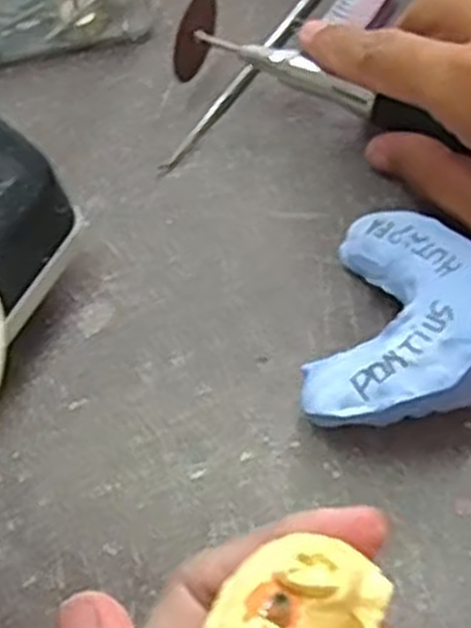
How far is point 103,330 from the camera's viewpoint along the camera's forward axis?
29.2 centimetres

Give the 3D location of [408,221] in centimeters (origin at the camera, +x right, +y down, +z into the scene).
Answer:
(5.2, -2.8, 27.1)

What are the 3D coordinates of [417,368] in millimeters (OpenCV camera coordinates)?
(49, 14, 243)

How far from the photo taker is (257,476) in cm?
26.3

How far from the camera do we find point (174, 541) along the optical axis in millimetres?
258

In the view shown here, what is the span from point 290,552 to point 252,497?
0.079 m

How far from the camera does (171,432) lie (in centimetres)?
27.2

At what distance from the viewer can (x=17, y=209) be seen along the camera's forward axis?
0.830ft

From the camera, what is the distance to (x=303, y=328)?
0.283 m

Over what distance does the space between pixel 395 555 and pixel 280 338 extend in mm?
72

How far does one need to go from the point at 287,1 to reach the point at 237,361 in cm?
15.6

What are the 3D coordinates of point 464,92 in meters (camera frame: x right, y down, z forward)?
(0.060, -0.058, 0.232)

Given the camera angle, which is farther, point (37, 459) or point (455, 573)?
point (37, 459)

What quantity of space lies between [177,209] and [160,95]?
5.2 centimetres

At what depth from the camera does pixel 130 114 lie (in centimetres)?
33.3

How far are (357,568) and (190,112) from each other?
0.645ft

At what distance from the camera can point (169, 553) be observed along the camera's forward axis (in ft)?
0.844

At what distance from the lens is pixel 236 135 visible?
32.1 cm

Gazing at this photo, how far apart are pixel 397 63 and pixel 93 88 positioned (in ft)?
0.447
